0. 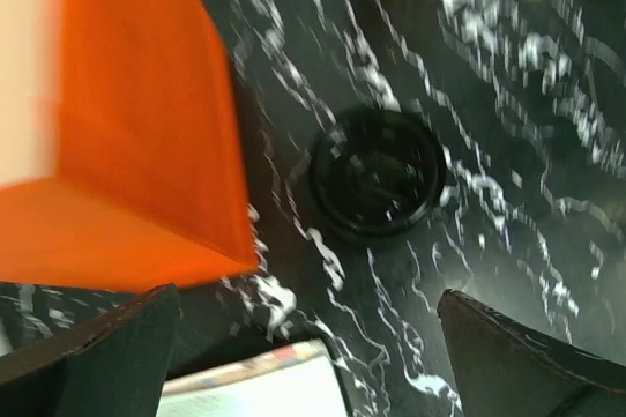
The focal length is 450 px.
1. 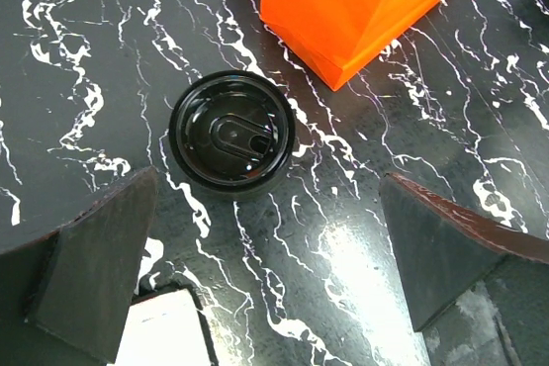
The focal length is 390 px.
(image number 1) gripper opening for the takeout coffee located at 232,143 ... 89 millimetres
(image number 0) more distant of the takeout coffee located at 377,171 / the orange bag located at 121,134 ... the takeout coffee
